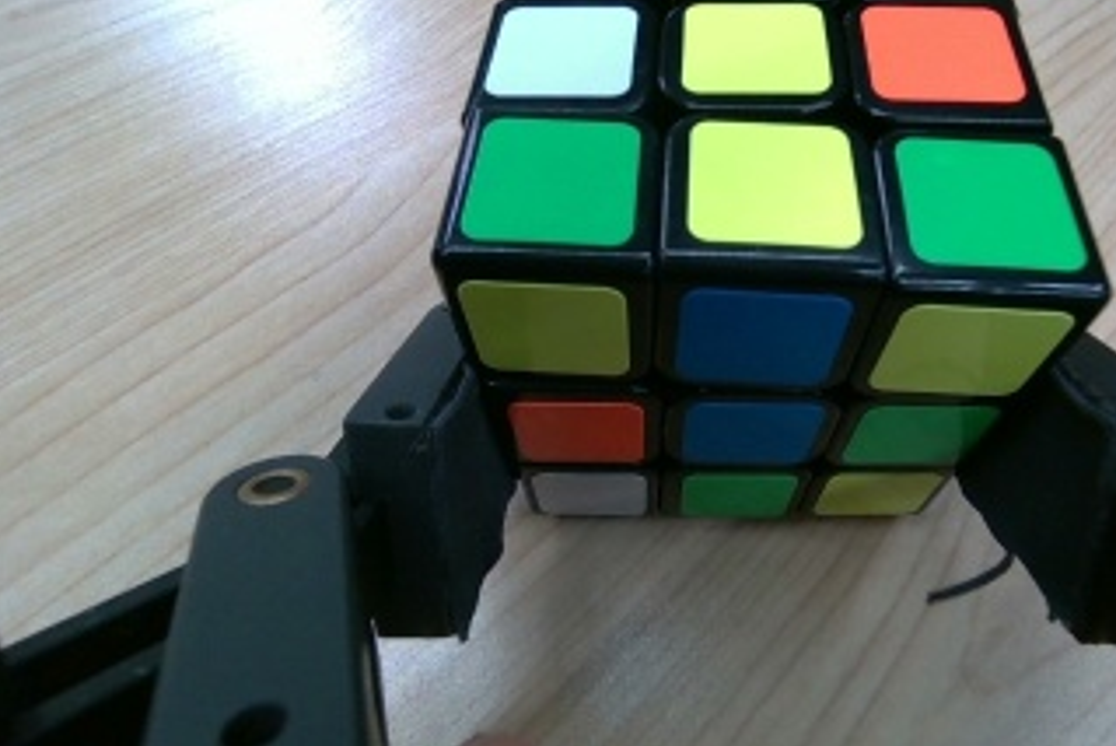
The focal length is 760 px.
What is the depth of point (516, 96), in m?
0.068
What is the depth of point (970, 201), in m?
0.063
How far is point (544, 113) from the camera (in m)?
0.067
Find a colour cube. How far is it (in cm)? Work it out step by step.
Pixel: (767, 264)
Edges: (446, 208), (1087, 223)
Apparent span = sqrt((1087 - 446)^2 + (223 - 208)^2) = 641 px
True span ≈ 5.3 cm
Distance from the camera = focal length * true span / apparent span = 760 * 5.3 / 641 = 6.3 cm
